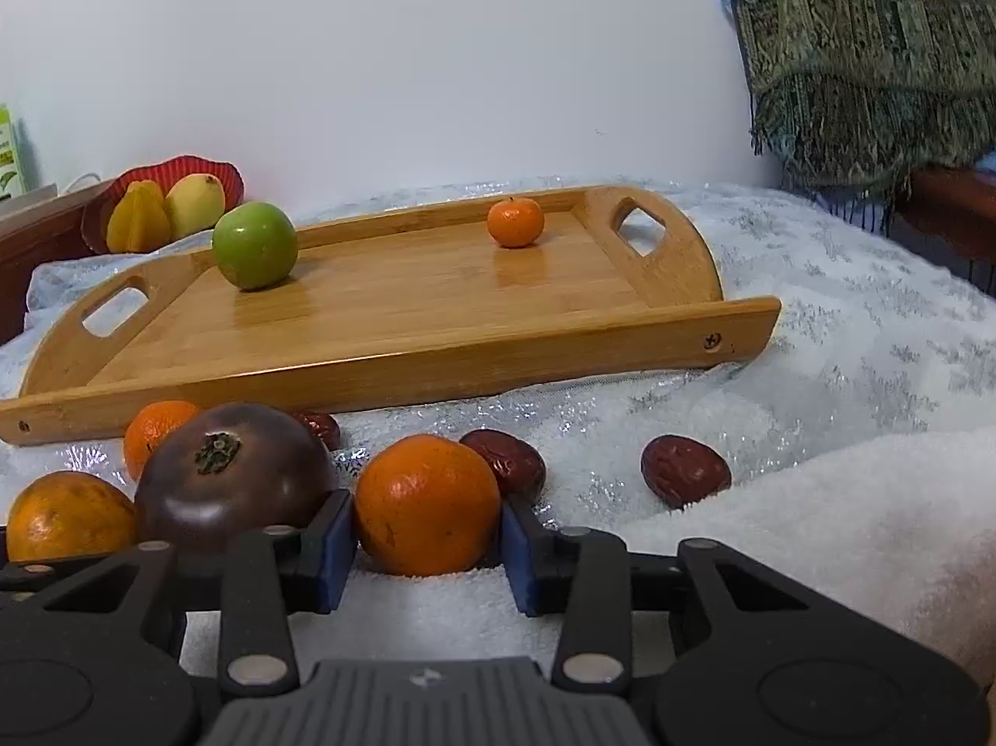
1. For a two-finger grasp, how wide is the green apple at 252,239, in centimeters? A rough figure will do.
Approximately 6 cm
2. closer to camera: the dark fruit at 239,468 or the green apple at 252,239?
The dark fruit
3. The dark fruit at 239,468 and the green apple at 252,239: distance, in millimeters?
Approximately 233 mm
